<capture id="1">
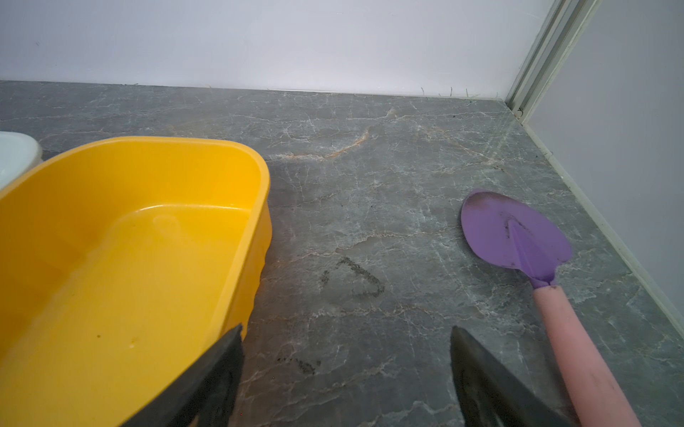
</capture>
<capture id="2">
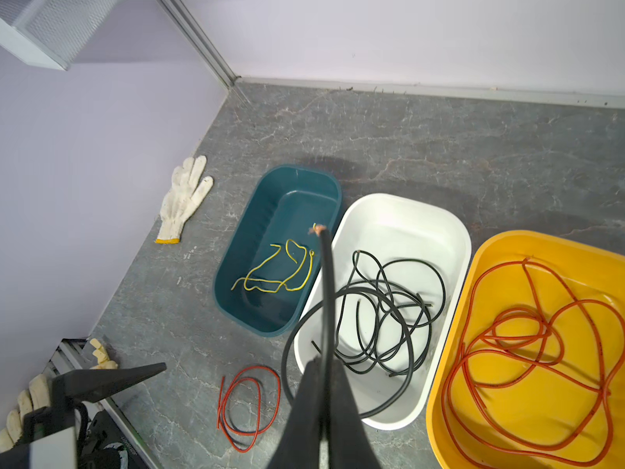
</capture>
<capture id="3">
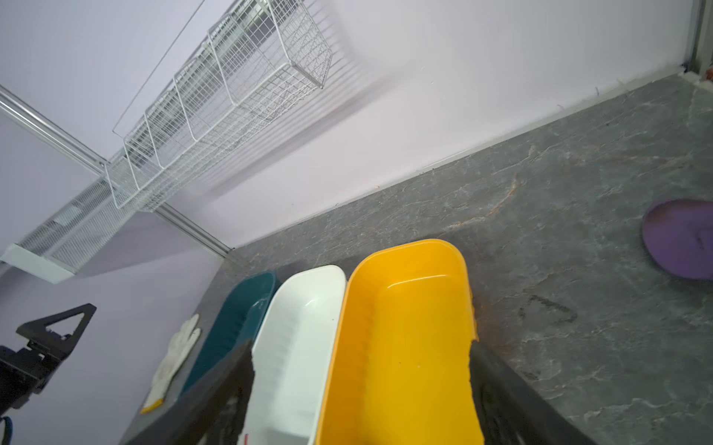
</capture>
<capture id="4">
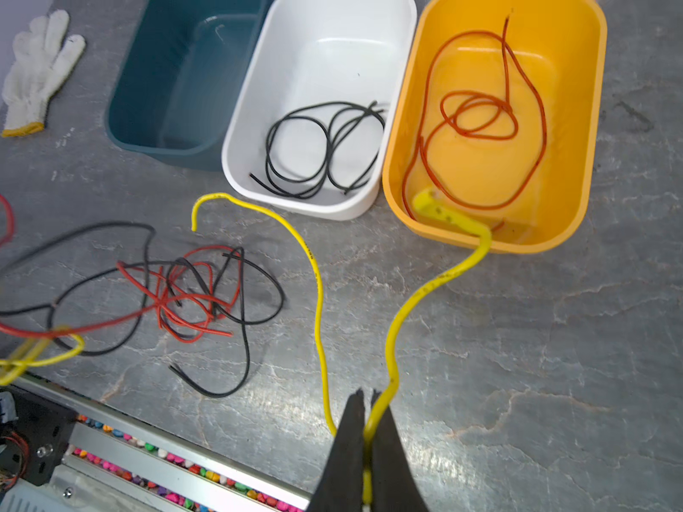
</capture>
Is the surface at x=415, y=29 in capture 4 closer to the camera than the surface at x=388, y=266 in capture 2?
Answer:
Yes
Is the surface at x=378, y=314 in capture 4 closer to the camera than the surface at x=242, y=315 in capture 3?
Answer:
Yes
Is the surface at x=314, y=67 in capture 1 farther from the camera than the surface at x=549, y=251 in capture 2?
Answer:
Yes
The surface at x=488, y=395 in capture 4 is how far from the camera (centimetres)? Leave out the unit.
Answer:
25.7
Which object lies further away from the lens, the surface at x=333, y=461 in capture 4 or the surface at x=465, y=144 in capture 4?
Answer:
surface at x=465, y=144 in capture 4
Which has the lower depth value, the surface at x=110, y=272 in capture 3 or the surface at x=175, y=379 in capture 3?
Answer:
surface at x=175, y=379 in capture 3
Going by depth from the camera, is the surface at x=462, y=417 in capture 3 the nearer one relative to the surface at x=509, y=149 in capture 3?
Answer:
Yes
